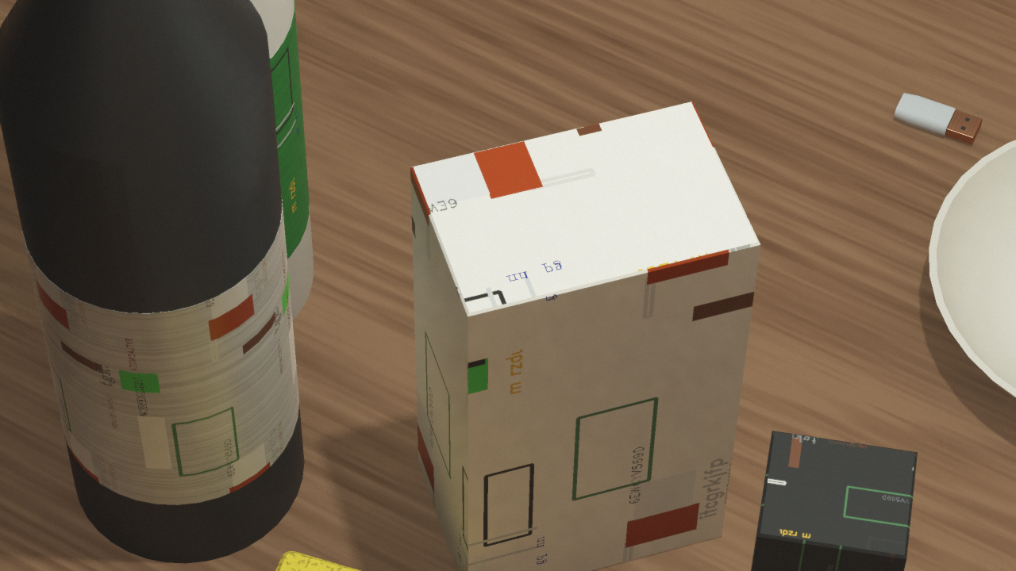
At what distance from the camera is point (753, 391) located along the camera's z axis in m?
1.081

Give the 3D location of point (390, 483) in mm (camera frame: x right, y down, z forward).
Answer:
(-45, 76, 1053)

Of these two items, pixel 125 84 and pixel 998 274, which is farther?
pixel 998 274

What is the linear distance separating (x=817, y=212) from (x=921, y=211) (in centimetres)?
4.3

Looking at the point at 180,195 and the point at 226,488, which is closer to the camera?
the point at 180,195

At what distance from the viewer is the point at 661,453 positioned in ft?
3.216

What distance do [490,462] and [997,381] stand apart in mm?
215

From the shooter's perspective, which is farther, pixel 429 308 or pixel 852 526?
pixel 429 308

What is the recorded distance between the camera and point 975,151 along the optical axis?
115.8cm

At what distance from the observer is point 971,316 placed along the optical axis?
108.6cm

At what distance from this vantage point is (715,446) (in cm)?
98.8

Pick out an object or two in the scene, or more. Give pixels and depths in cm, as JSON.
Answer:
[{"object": "box", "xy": [580, 342], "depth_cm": 91.1}]

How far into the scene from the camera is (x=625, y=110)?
1170 millimetres

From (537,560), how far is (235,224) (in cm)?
19.6

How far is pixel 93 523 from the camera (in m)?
1.038

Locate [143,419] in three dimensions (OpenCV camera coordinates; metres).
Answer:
(-0.127, 0.046, 0.956)

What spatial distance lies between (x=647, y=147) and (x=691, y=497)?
0.153 m

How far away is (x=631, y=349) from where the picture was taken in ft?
3.030
